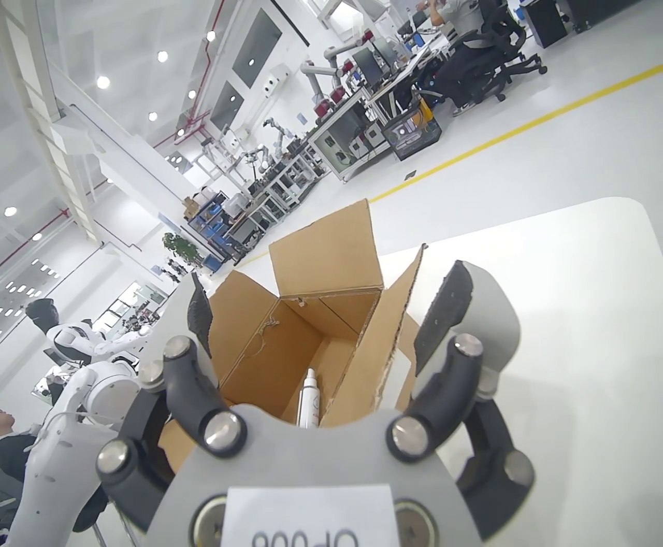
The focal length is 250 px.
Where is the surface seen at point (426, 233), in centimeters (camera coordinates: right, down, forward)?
(69.3, -20.5, 162.5)

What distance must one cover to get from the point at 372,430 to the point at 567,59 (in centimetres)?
312.1

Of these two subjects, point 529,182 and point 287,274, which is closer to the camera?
point 287,274

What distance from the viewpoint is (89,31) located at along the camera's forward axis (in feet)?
12.092

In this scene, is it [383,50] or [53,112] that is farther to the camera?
[53,112]

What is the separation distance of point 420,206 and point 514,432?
6.105ft

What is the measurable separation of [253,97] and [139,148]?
2855 millimetres

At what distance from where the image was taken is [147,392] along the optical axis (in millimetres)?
78

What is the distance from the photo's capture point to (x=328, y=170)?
5.529 metres

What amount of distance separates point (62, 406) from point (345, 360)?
0.461m

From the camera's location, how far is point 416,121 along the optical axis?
8.224ft

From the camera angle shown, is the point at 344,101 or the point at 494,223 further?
the point at 344,101

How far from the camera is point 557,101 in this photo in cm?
151.7

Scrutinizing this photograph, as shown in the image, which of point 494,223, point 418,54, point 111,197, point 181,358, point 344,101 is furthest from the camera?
point 111,197

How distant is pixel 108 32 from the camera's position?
3.920m

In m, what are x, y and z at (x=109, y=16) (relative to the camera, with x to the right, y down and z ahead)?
(-3.545, -4.191, 3.680)

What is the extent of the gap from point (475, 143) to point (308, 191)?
13.075 feet

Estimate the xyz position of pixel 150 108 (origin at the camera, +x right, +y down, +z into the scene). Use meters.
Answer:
(-4.019, -3.689, 5.648)

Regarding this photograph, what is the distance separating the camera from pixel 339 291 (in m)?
0.389

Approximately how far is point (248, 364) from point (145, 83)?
741.2 centimetres

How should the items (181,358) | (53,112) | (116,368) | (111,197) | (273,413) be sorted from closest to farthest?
(181,358)
(116,368)
(273,413)
(53,112)
(111,197)

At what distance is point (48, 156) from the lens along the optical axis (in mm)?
4521

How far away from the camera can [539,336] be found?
0.958ft
